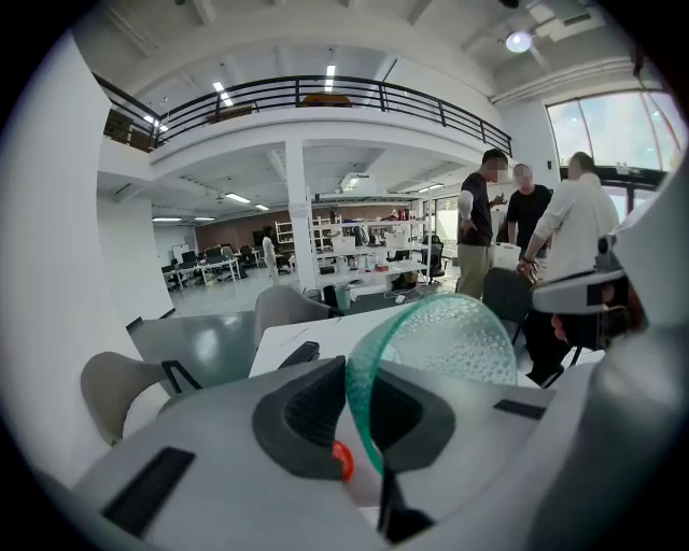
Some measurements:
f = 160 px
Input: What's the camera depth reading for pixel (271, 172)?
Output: About 10.3ft.
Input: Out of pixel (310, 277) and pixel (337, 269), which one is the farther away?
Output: Pixel (337, 269).
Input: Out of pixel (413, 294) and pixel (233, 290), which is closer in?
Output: Pixel (413, 294).
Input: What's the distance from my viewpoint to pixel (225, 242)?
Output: About 17.4ft.
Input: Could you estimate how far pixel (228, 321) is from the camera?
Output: About 7.3ft.
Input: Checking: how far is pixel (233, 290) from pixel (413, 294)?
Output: About 14.6ft.
